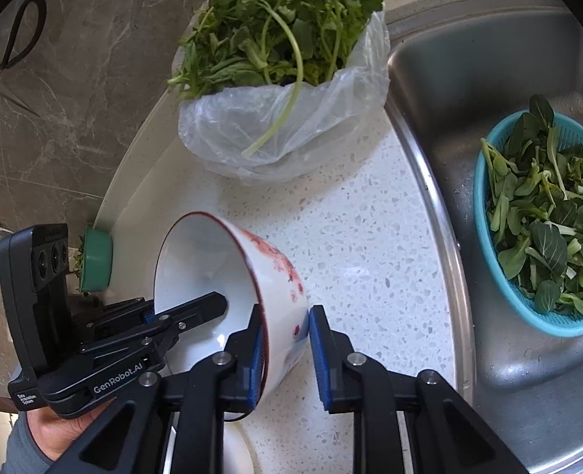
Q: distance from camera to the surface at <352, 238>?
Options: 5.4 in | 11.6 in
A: 5.4 in
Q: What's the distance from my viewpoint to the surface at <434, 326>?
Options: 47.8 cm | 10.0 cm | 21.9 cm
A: 10.0 cm
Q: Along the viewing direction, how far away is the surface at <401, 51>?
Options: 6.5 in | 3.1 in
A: 6.5 in
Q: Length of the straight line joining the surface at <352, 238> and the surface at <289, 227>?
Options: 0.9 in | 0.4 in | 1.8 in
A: 1.8 in
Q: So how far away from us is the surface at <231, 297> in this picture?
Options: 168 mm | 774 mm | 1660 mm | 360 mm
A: 168 mm
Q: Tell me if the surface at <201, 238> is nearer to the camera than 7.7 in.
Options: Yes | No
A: Yes
